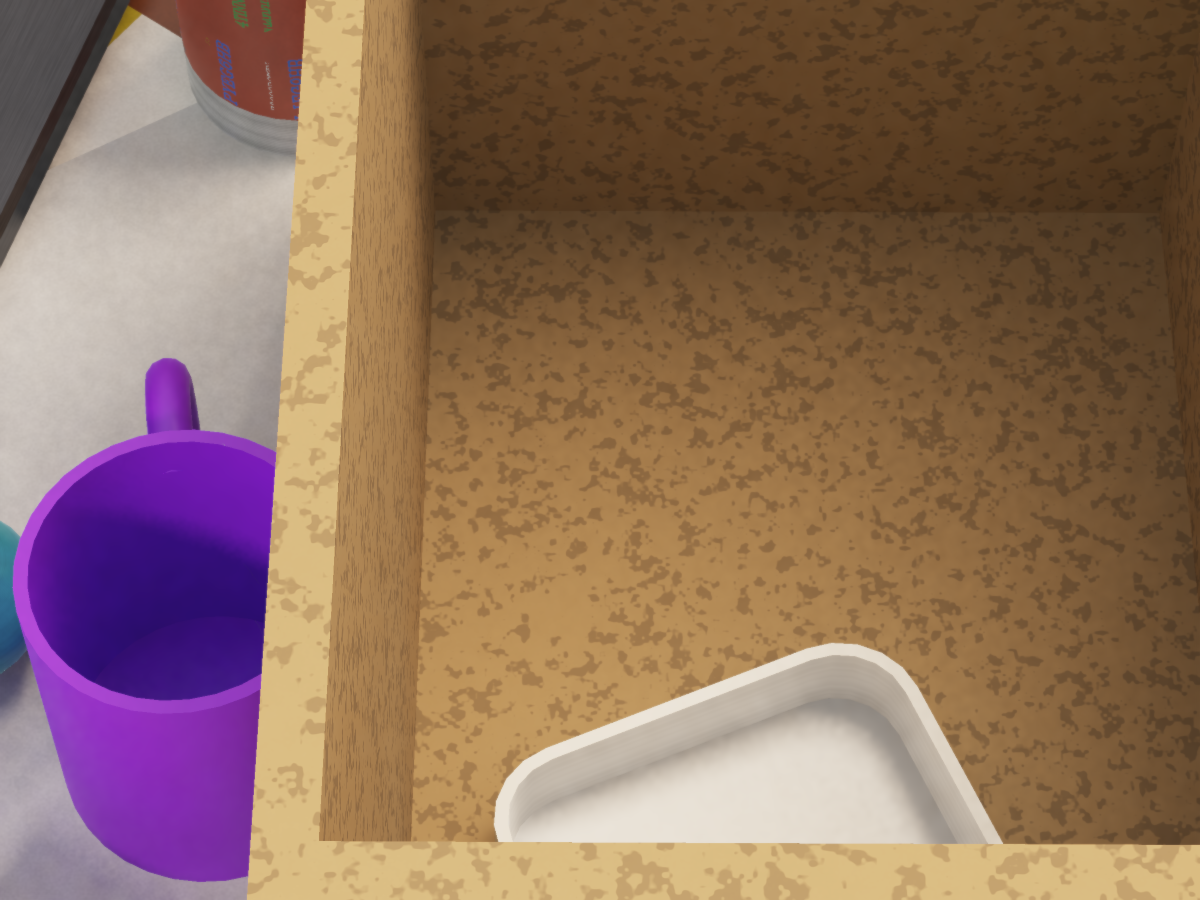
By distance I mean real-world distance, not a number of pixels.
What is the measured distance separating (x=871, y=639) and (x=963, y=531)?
0.037 m

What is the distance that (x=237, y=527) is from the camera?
763mm

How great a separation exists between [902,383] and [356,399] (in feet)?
0.849

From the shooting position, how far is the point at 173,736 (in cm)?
70.9

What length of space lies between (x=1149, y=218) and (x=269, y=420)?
0.223m

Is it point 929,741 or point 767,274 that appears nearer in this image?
point 929,741

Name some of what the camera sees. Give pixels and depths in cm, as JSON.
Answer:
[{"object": "mug", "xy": [155, 625], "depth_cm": 79.4}]

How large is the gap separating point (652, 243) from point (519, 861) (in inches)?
13.75

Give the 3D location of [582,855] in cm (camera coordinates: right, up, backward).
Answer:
(-0.3, -6.1, -52.7)

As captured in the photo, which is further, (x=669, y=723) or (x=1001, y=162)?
(x=1001, y=162)

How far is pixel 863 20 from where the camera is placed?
0.799 metres

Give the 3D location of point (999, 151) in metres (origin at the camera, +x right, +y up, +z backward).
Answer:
(0.097, 0.072, -0.840)

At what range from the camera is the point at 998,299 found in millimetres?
847

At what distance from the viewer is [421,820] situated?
771 millimetres

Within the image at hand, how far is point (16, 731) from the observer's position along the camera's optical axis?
0.787 metres

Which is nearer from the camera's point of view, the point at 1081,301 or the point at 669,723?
the point at 669,723

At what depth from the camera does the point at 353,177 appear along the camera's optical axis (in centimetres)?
59.6

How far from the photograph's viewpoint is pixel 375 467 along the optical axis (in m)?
0.650
